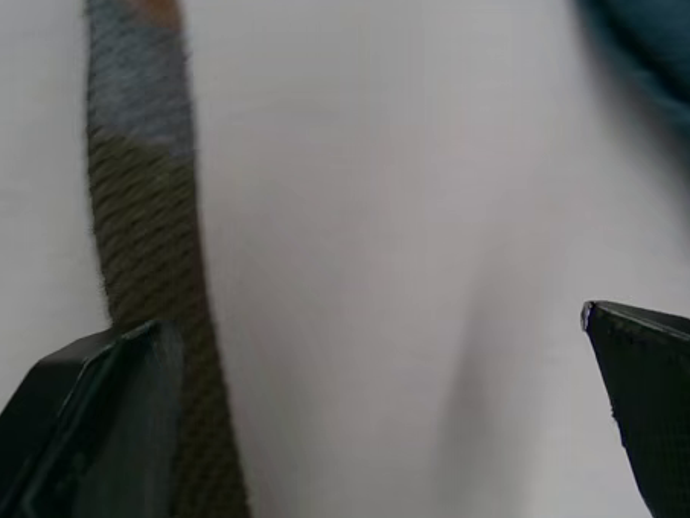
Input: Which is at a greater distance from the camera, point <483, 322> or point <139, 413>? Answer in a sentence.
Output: Point <483, 322> is the farther one.
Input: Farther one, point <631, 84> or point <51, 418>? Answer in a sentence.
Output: Point <631, 84>, it's more distant.
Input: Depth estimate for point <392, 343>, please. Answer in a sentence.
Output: The depth is 5.9in.
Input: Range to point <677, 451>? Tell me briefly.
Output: 3.0in, roughly.
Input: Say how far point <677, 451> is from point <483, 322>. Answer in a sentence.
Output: The distance is about 3.2in.
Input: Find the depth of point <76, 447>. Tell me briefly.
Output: Depth: 2.3in.
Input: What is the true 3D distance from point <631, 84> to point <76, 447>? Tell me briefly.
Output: About 7.7in, straight-line.
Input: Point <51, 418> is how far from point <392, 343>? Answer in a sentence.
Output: My estimate is 3.9in.
